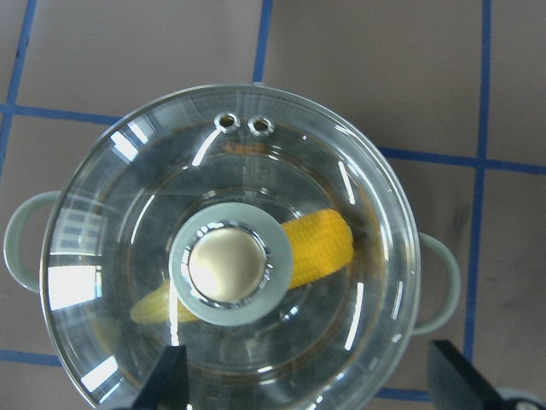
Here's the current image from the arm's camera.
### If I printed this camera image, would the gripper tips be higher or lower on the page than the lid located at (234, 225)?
lower

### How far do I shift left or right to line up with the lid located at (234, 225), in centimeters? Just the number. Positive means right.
-3.3

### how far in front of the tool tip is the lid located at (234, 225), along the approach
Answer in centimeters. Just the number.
4.1

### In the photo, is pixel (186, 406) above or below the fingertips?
below

